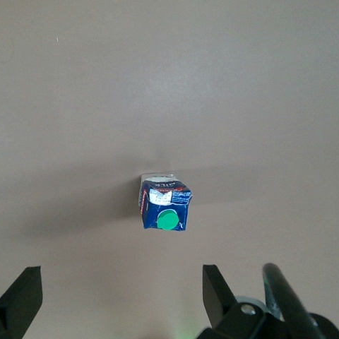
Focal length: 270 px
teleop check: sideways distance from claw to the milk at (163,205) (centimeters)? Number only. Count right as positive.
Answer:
4.8
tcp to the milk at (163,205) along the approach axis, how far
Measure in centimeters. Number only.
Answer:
24.9
